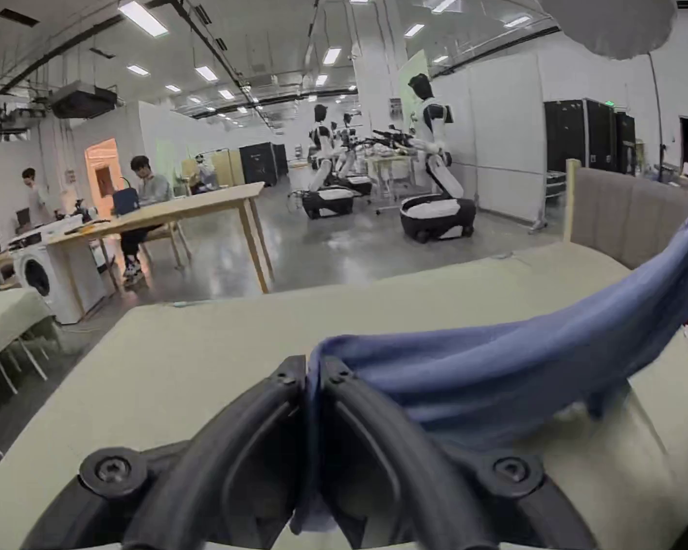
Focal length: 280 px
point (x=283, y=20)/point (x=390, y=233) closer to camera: Point (x=390, y=233).
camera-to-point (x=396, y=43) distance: 4.3 metres.
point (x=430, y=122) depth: 2.0 metres.
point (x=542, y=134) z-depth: 2.0 metres.
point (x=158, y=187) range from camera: 2.3 metres.
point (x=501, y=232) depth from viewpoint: 2.5 metres.
